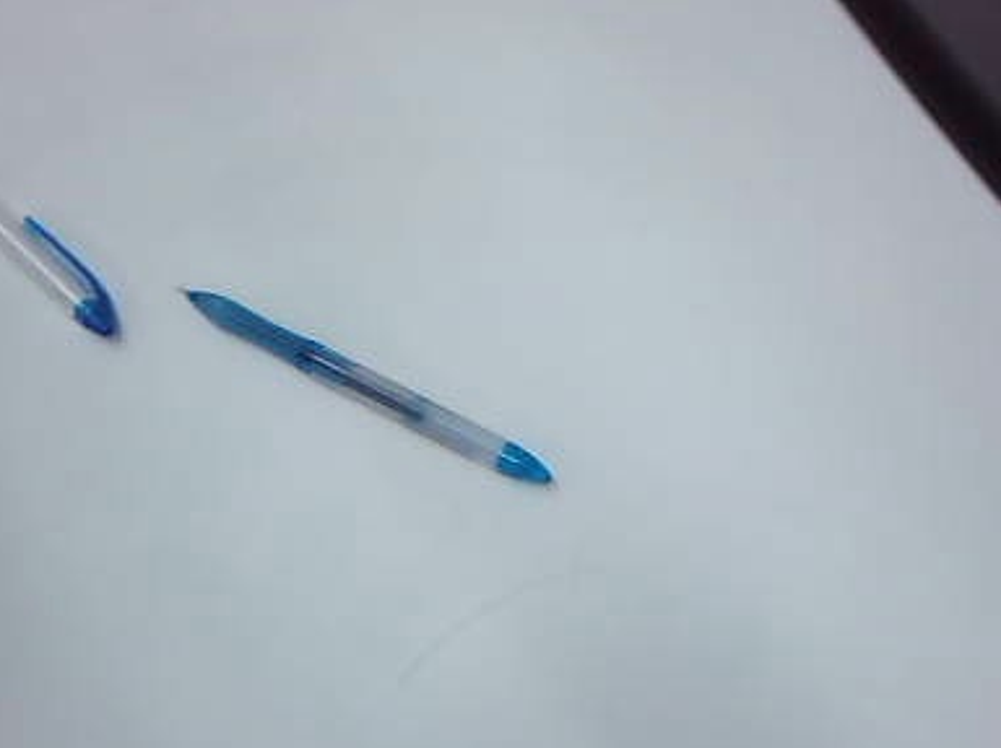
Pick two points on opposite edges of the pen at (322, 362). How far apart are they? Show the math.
Actual size ~ 13.9 cm
Edge pixels: (183, 291), (550, 481)
Apparent size = sqrt((550 - 183)**2 + (481 - 291)**2) = 413 px
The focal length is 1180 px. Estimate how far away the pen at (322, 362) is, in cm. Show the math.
Depth = focal length * actual size / apparent size = 1180 * 13.9 / 413 = 39.7 cm
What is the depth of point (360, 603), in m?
0.376
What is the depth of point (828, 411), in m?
0.369
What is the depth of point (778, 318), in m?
0.376
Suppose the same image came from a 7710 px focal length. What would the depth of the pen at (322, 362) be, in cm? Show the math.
Depth = focal length * actual size / apparent size = 7710 * 13.9 / 413 = 259.5 cm
